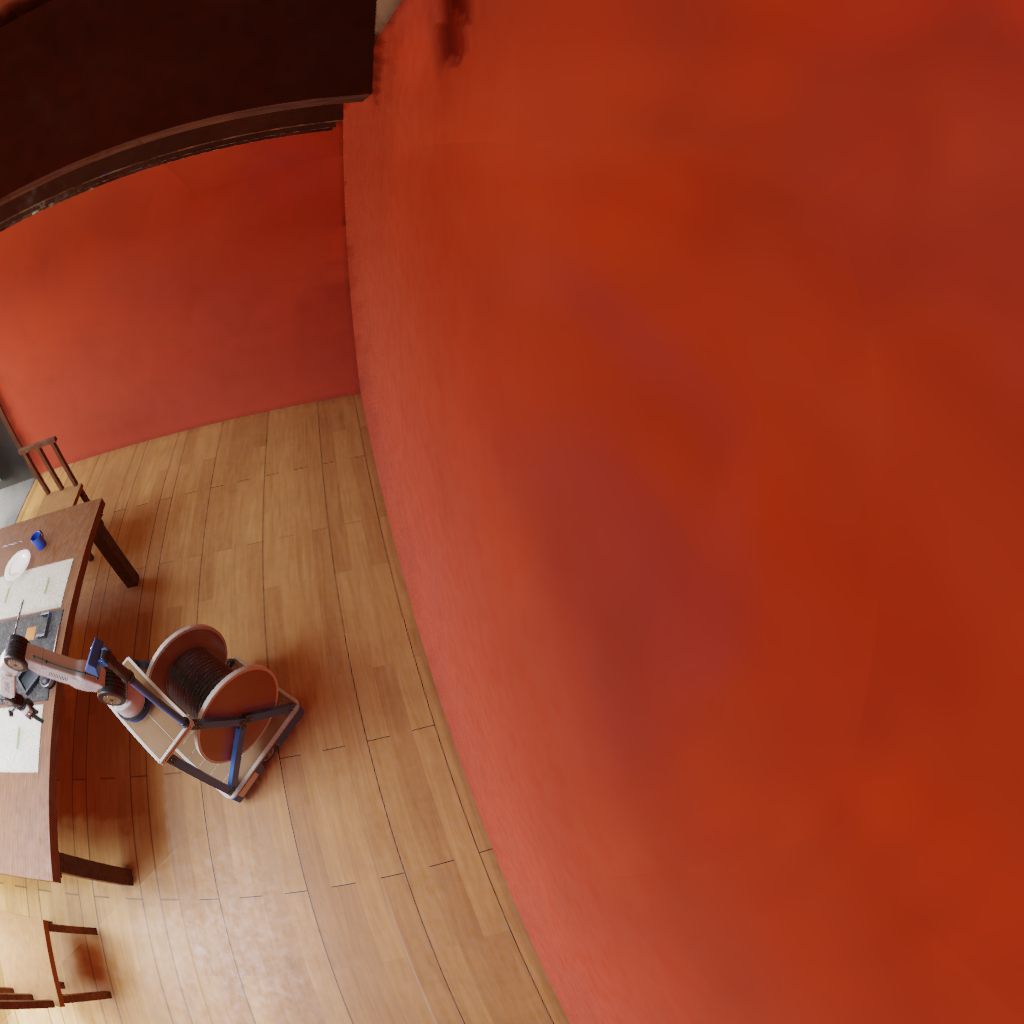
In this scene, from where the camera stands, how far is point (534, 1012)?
1315 mm

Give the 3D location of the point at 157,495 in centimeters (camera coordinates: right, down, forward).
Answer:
(-315.2, -14.7, 337.1)

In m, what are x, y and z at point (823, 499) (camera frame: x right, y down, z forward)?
(0.119, -0.005, 0.153)

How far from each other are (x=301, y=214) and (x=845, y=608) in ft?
14.185

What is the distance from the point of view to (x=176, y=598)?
272.1 cm

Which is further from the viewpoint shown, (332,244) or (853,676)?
(332,244)

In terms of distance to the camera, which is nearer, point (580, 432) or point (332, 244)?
point (580, 432)

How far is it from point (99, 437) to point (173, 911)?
4426 millimetres

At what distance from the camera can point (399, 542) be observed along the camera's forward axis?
8.832ft

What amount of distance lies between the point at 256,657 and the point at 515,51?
3055mm

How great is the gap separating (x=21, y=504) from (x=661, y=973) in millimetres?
6046

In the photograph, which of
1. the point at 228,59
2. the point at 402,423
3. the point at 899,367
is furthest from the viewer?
the point at 402,423

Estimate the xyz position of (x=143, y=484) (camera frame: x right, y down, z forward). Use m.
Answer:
(-3.422, -0.255, 3.445)

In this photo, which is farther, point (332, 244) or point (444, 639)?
point (332, 244)

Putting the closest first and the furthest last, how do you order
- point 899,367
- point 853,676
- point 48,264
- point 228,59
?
1. point 899,367
2. point 853,676
3. point 228,59
4. point 48,264

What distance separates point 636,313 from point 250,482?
13.289 feet

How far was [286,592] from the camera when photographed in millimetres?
2891

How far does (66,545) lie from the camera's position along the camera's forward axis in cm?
200.6

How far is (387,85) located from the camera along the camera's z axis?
787 mm

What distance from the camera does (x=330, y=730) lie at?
2296mm

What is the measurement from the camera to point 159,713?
1.448 metres

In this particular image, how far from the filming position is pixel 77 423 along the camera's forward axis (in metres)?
3.334

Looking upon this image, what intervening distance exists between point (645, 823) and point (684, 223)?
0.440 meters
